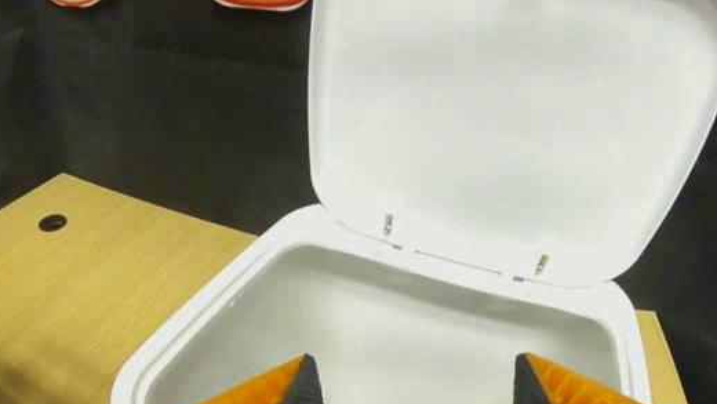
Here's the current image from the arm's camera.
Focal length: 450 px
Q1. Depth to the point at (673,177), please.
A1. 0.166 m

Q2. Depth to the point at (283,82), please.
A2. 0.447 m

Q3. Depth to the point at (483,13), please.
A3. 0.166 m

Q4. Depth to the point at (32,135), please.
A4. 0.730 m

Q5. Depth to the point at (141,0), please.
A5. 0.424 m

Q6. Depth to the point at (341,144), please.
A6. 0.233 m

